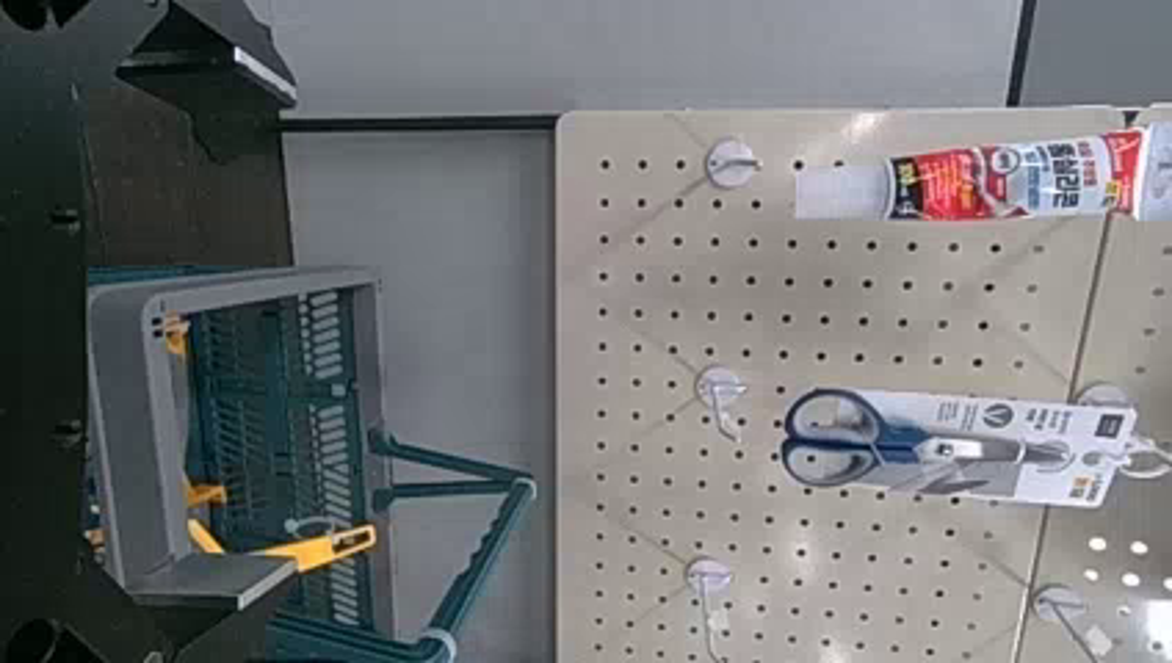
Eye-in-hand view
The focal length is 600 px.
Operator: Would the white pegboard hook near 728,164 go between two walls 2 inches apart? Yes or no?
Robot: yes
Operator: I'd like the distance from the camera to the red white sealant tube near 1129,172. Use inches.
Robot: I'd say 13.3 inches.
